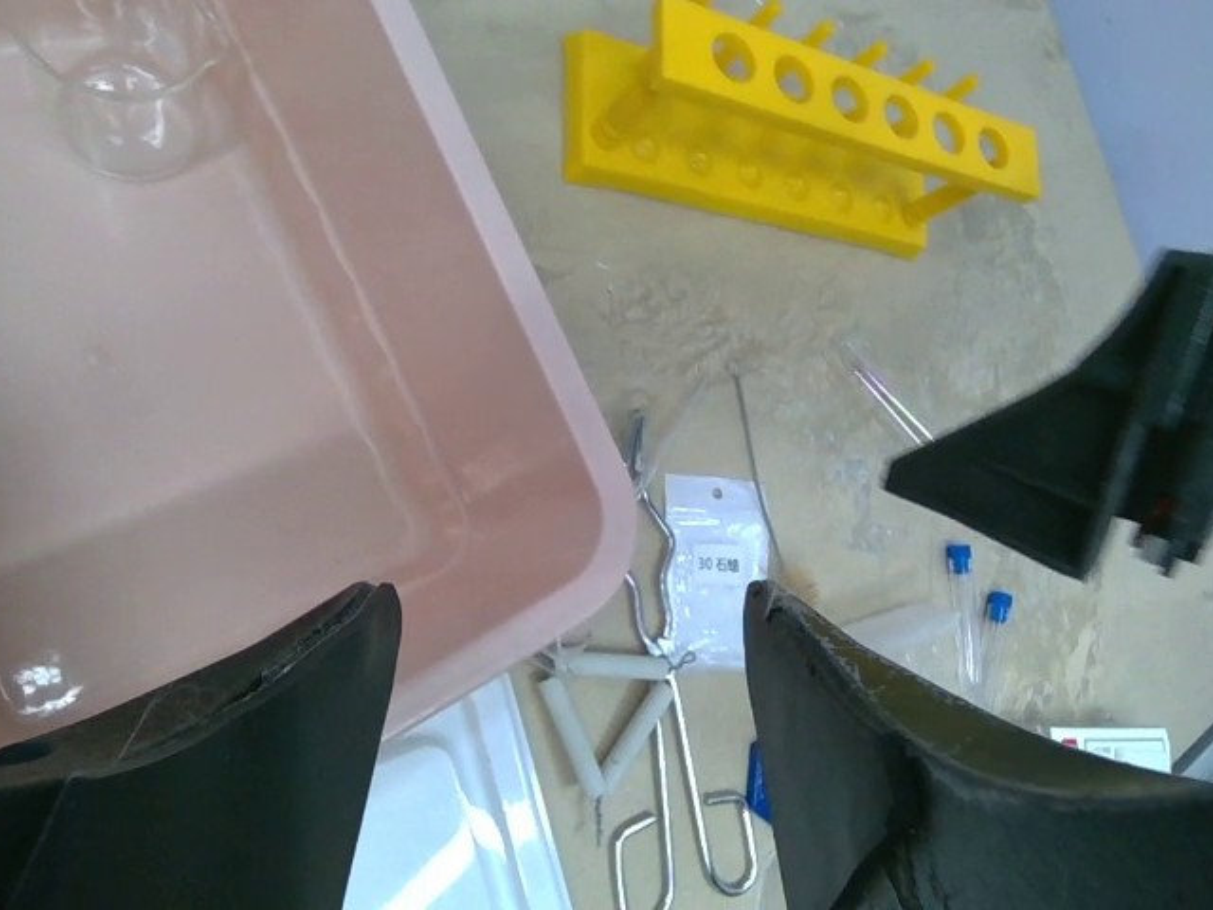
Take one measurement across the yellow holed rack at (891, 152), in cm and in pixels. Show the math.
True size: about 24.7 cm
Edge pixels: (567, 67), (1036, 172)
Size in the image = sqrt((1036 - 567)^2 + (172 - 67)^2) = 481 px
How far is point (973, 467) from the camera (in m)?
0.279
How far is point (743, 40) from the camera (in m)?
0.341
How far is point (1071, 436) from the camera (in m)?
0.250
